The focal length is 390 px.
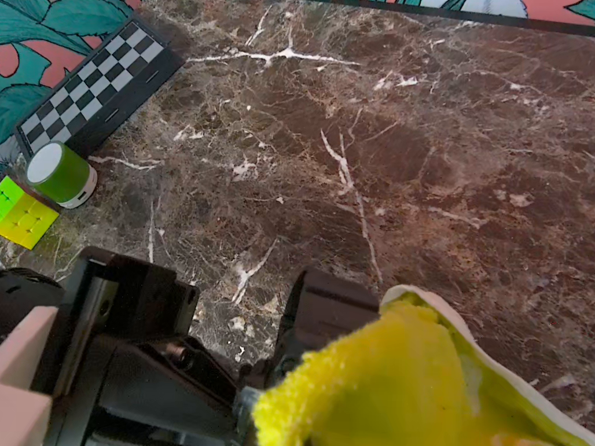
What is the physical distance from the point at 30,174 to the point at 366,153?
39.5 cm

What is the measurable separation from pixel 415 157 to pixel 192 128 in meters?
0.270

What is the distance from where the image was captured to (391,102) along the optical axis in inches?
15.91

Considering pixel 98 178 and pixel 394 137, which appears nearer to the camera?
pixel 394 137

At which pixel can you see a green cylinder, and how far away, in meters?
(59, 174), 0.444 meters

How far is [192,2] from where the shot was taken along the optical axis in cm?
60.0

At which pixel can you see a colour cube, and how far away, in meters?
[17, 212], 0.447 meters

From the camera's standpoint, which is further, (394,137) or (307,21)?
(307,21)

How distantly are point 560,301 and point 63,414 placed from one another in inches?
12.19

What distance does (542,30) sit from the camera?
38.6 centimetres

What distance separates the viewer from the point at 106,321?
146mm

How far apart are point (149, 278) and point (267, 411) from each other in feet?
0.335

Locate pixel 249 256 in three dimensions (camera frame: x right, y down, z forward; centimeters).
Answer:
(-4.8, 3.1, 37.9)

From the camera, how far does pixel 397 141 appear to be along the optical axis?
384 mm

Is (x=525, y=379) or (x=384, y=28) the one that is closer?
(x=525, y=379)

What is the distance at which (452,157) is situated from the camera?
359 millimetres

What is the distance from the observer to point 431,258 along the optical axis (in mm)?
328

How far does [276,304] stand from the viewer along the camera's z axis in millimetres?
350

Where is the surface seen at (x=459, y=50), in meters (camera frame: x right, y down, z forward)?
(0.163, -0.164, 0.406)
